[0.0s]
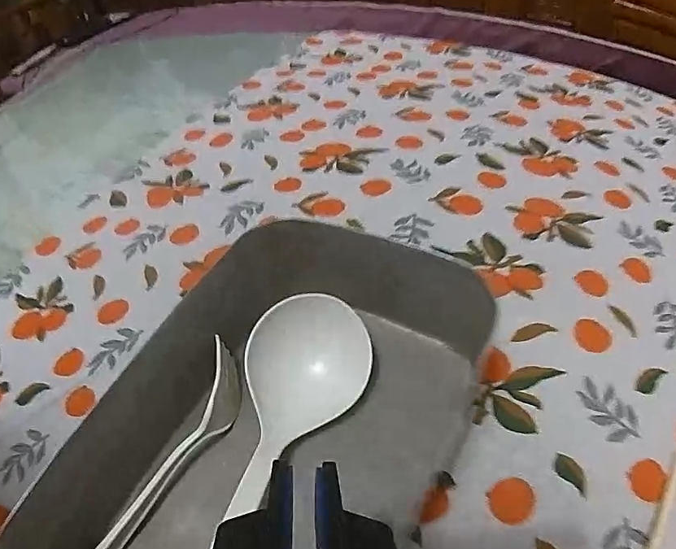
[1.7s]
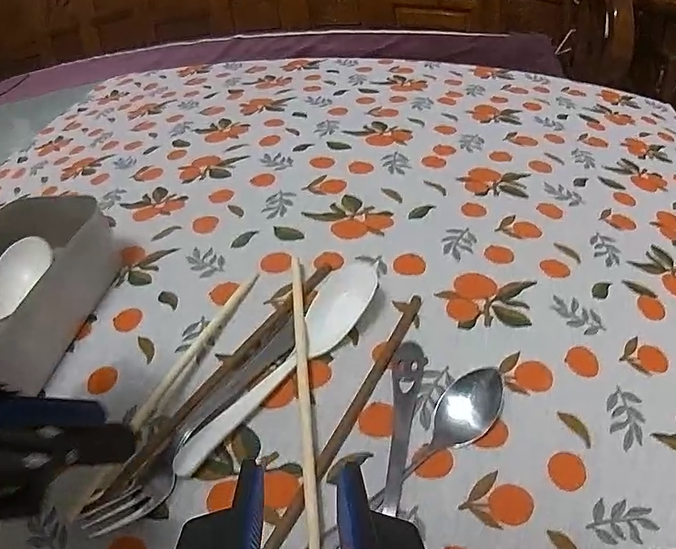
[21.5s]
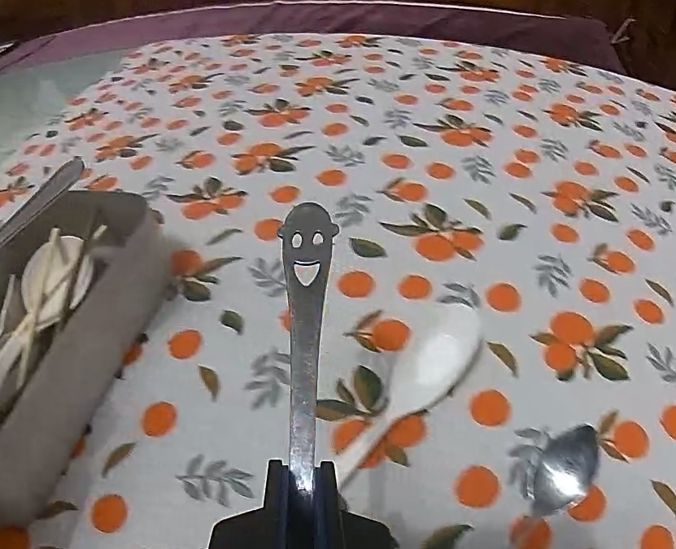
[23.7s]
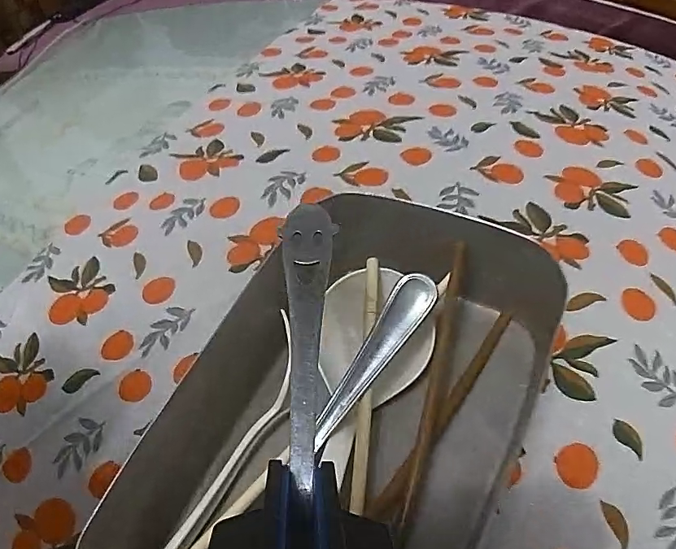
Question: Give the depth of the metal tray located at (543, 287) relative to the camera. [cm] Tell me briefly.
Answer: About 20.5 centimeters.

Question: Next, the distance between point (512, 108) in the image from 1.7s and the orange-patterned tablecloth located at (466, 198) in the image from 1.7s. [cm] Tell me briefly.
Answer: About 20.2 centimeters.

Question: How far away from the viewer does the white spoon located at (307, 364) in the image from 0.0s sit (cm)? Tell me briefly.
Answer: About 21.5 centimeters.

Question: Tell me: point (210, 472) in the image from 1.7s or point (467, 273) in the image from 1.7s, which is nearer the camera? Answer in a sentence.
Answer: Pretty sure it's point (210, 472) in the image from 1.7s.

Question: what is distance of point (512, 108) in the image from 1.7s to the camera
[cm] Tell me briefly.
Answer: About 50.7 centimeters.

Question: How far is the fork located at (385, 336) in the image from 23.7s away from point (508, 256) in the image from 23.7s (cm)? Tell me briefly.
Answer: Just about 6.6 centimeters.

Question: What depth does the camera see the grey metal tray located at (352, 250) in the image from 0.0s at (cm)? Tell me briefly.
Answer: 23.0 centimeters, roughly.

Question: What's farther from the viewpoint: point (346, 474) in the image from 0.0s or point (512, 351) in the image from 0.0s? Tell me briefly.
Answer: Probably point (512, 351) in the image from 0.0s.

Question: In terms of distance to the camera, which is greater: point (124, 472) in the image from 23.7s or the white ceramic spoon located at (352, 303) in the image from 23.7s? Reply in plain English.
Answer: The white ceramic spoon located at (352, 303) in the image from 23.7s, I'd say.

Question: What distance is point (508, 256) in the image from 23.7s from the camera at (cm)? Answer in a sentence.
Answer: The camera is 21.4 centimeters from point (508, 256) in the image from 23.7s.

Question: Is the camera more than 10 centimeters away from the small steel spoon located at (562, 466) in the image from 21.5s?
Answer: yes

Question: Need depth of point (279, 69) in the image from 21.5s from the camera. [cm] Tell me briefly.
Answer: Somewhere near 54.1 centimeters.

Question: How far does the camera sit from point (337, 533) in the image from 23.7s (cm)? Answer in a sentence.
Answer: It's 8.7 centimeters away.

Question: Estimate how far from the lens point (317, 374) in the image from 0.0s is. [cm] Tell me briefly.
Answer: Roughly 21.3 centimeters from the viewpoint.

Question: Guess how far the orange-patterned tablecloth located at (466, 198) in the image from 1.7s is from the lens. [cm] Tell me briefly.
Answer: Depth: 37.8 centimeters.

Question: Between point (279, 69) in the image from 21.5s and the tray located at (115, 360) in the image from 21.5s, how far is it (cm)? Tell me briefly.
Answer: Straight line: 40.3 centimeters.

